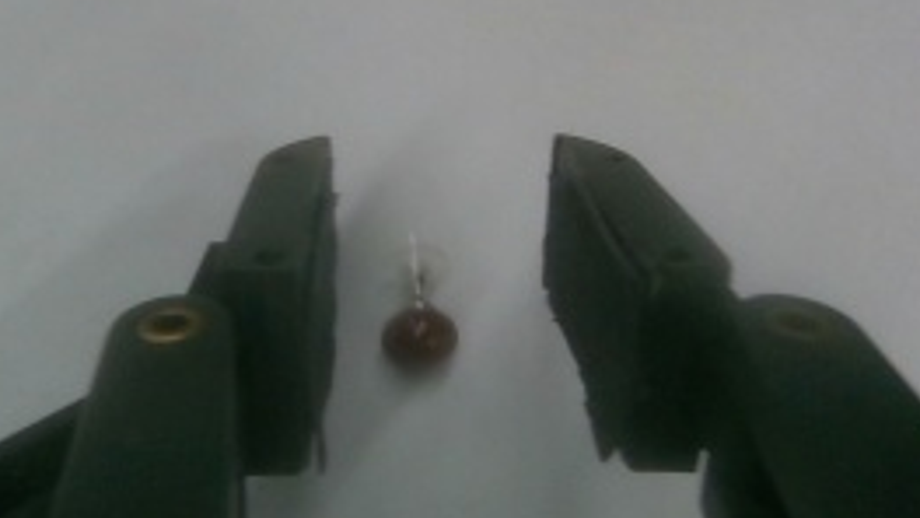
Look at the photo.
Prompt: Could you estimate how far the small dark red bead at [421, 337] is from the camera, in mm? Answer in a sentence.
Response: Its depth is about 111 mm.

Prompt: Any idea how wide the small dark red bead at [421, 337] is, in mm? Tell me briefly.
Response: Best guess: 11 mm.

